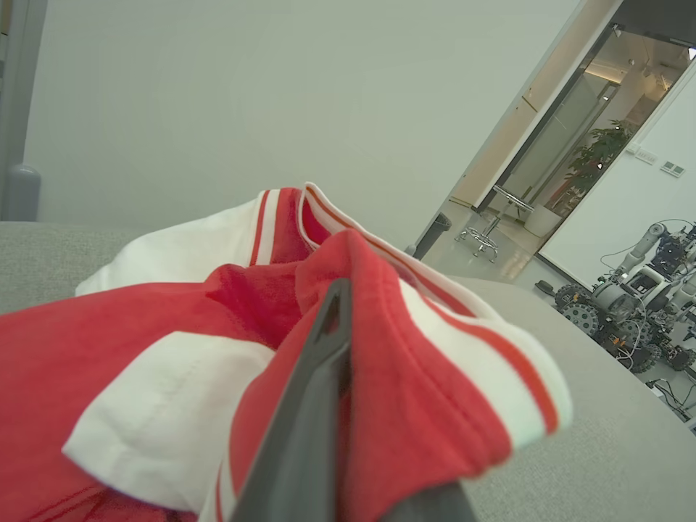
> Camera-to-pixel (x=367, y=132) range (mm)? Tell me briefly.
Roughly 780 millimeters from the viewpoint.
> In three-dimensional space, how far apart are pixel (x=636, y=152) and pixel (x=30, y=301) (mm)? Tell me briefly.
About 4164 millimeters, straight-line.
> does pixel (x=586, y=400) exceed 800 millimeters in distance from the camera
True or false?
False
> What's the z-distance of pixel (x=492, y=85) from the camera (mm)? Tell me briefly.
885 millimeters, roughly.
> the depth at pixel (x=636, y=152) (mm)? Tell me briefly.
The camera is 3153 millimeters from pixel (x=636, y=152).
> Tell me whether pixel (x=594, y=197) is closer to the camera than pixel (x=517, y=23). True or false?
False
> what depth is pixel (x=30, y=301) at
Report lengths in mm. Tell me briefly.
It's 214 millimeters away.
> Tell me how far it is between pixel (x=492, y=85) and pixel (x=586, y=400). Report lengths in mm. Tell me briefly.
Roughly 748 millimeters in a straight line.
